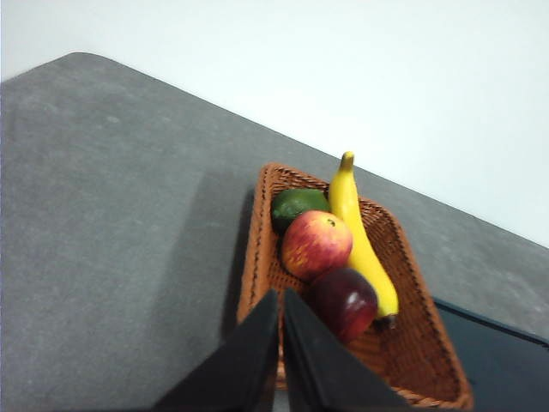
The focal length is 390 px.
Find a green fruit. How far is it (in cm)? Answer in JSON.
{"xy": [296, 206], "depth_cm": 43.2}
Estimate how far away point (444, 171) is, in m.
0.806
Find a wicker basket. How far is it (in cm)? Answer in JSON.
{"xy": [257, 248], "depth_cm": 33.6}
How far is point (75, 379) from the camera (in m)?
0.249
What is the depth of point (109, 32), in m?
0.648
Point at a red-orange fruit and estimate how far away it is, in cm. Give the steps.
Position in the image: (316, 245)
Opposite edges: (281, 256), (349, 229)
Span in pixels = √((349 - 281)² + (256 - 229)²) = 73 px
Physical span ≈ 7.5 cm
Depth = focal length × physical span / span in pixels = 390 × 7.5 / 73 = 40.1 cm
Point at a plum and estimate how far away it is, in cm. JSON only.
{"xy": [345, 302], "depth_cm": 32.6}
